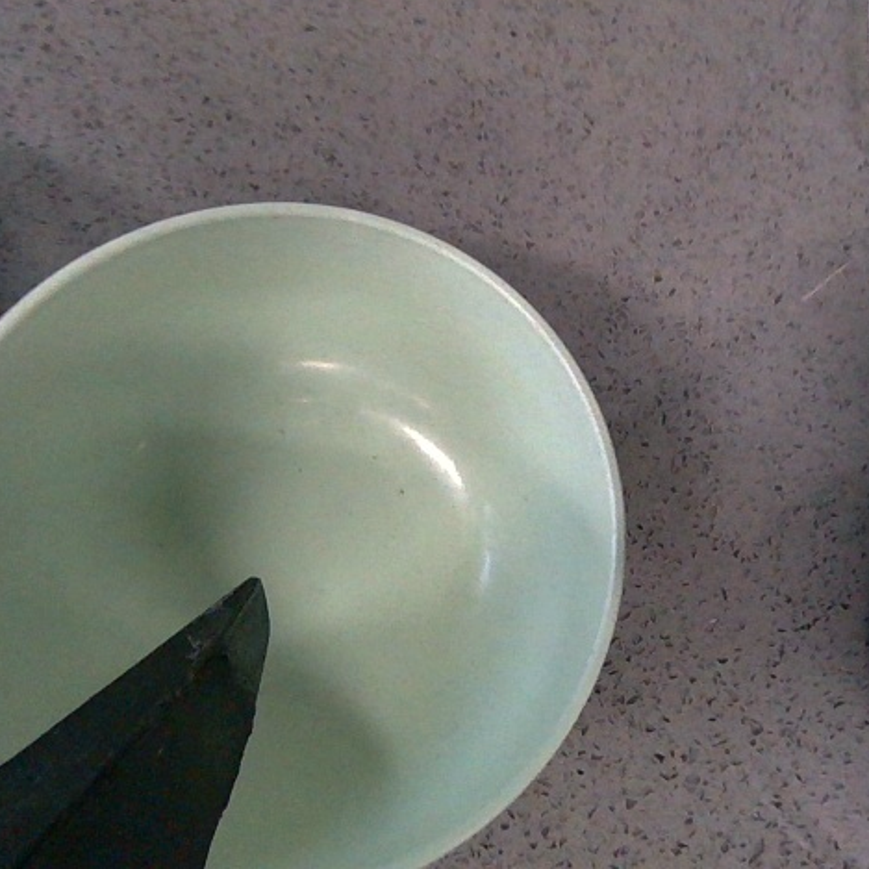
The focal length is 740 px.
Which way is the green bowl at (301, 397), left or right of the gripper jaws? left
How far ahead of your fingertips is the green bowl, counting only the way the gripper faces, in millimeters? about 91 mm
